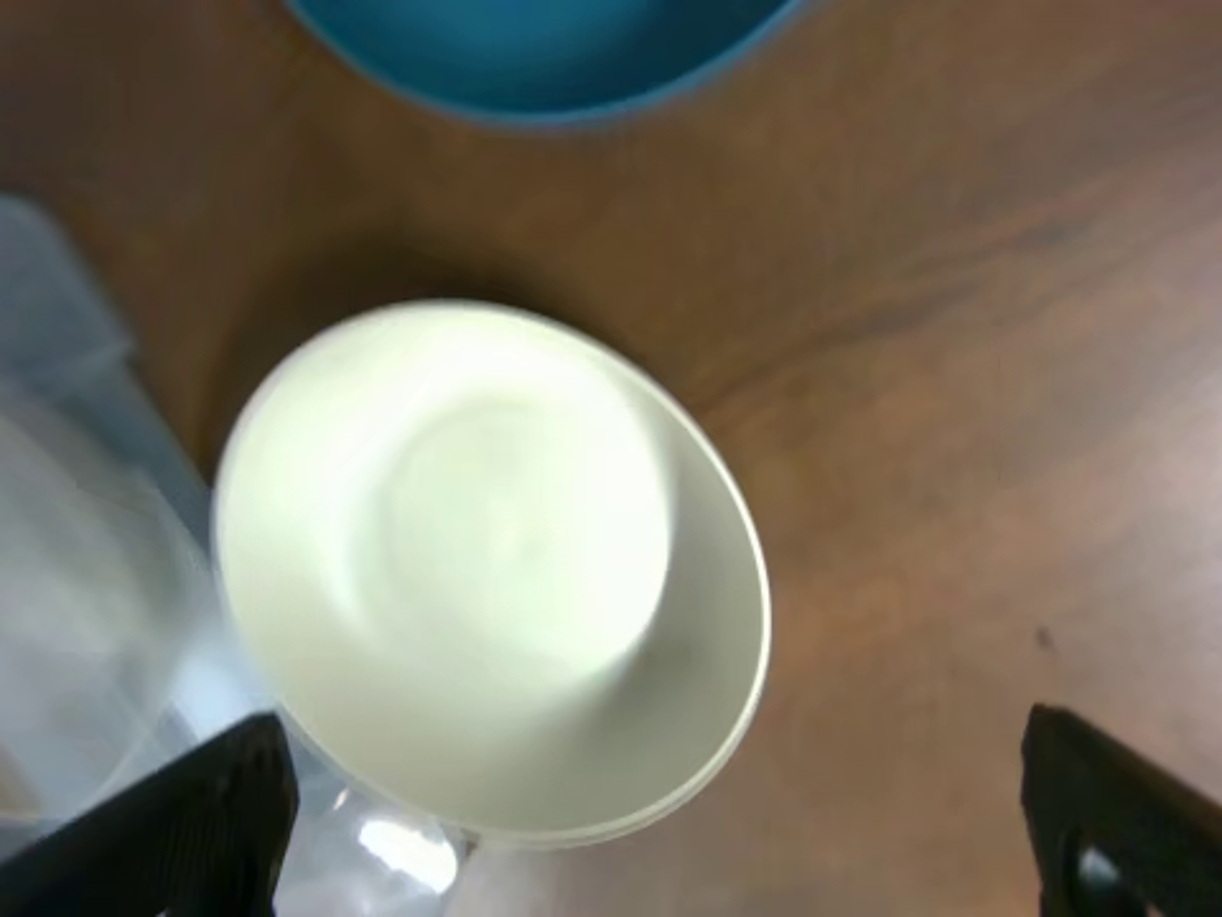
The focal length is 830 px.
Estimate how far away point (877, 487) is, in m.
0.29
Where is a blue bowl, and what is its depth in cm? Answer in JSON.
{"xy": [525, 62], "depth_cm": 26.1}
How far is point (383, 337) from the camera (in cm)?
27.2
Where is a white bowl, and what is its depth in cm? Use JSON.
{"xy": [490, 561], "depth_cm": 32.6}
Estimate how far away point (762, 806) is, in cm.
33.7
